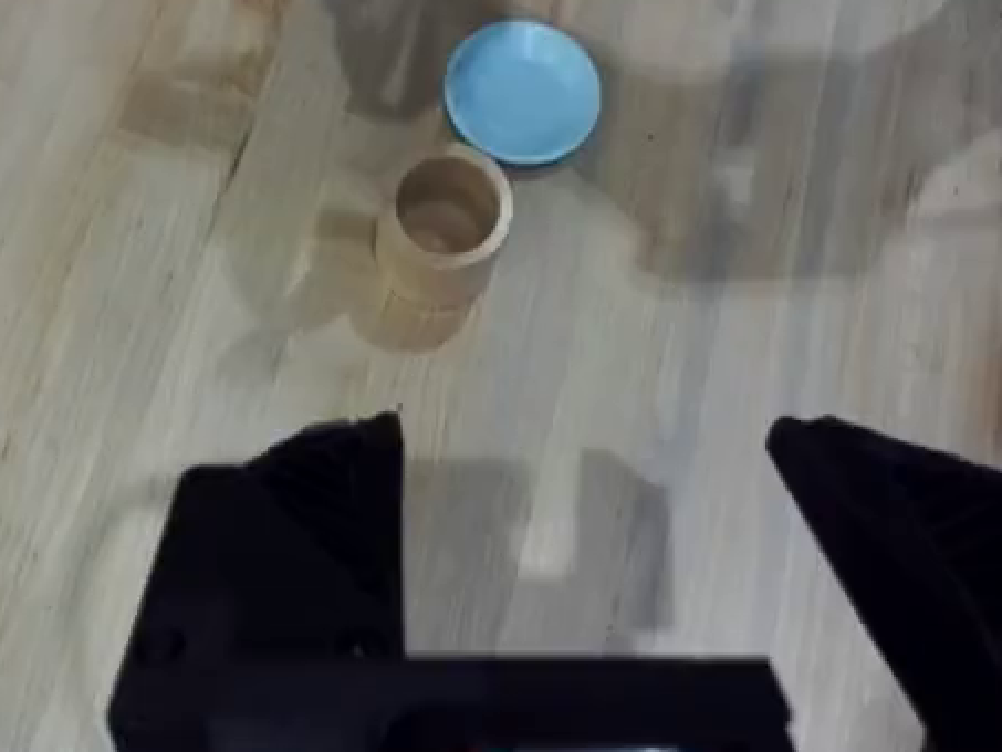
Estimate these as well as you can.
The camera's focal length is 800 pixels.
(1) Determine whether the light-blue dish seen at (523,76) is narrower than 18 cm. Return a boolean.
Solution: true
